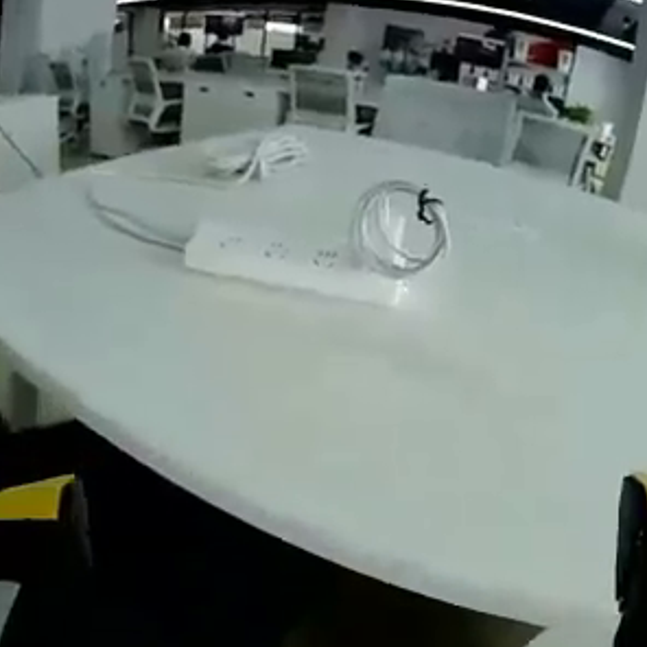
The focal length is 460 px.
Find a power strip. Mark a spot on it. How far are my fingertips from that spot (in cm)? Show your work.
Where the fingertips would meet: at (393, 475), depth ≈ 12.8 cm
Power strip: at (245, 252), depth ≈ 41.1 cm
Ahead = object depth - fingertip depth = 41.1 - 12.8 = 28.3 cm
Right of the fingertips ≈ -11.0 cm
Down from the fingertips ≈ -8.7 cm
Total distance = √(ahead² + right² + down²) = √(28.3² + (-11.0)² + (-8.7)²) = 31.6 cm
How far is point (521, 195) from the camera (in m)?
0.894
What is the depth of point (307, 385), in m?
0.298
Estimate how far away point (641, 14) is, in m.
2.290
